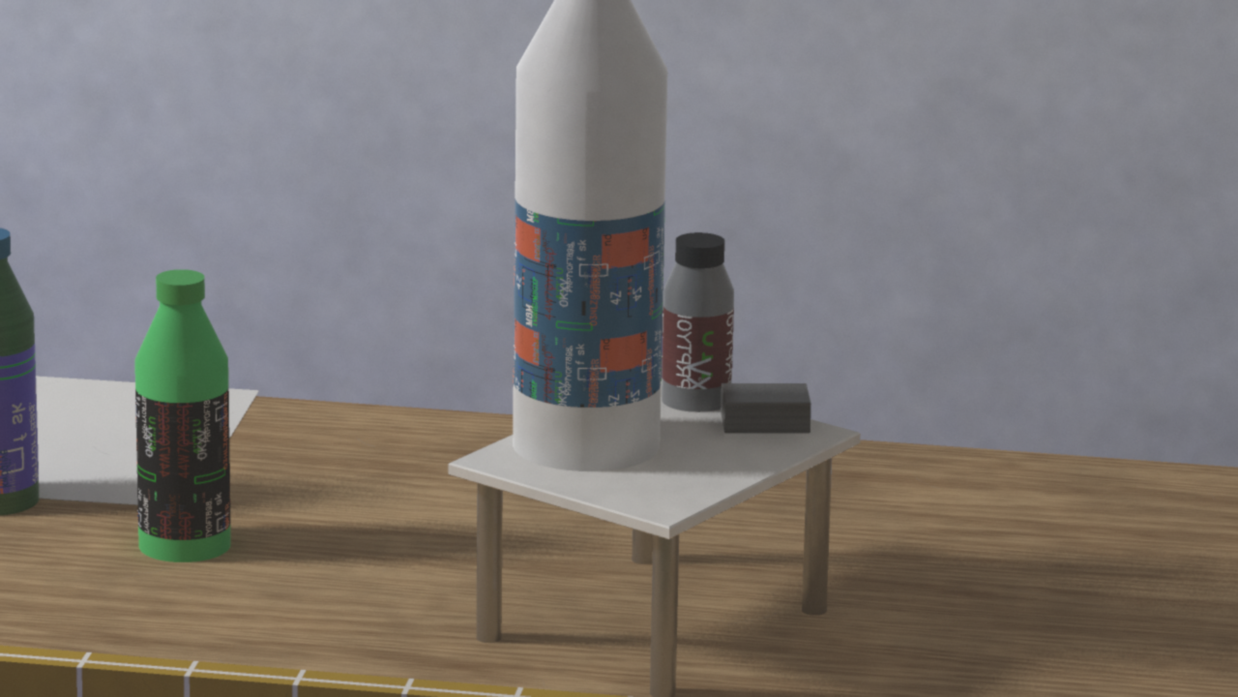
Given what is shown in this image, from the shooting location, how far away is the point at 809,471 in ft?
8.847

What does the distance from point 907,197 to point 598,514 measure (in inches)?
30.54

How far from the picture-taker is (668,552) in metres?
2.574

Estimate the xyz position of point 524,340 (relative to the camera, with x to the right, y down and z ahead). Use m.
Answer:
(-0.055, -0.005, 2.624)

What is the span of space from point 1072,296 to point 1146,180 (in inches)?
4.15

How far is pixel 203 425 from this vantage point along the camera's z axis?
2760 millimetres

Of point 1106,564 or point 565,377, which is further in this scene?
point 1106,564

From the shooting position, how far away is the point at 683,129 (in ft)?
10.835

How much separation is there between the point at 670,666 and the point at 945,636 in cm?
19.4

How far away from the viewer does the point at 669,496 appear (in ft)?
8.515

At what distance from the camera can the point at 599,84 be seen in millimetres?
2552

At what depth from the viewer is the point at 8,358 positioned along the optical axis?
2821 millimetres

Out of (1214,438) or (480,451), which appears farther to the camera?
(1214,438)

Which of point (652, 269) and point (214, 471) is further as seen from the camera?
point (214, 471)

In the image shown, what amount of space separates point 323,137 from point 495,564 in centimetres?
76.0

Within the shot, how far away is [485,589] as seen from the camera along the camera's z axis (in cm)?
266.6

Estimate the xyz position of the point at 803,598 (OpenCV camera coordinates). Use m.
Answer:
(0.112, 0.152, 2.726)

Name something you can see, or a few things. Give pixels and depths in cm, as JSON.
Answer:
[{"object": "block", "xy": [765, 408], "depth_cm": 268.9}]
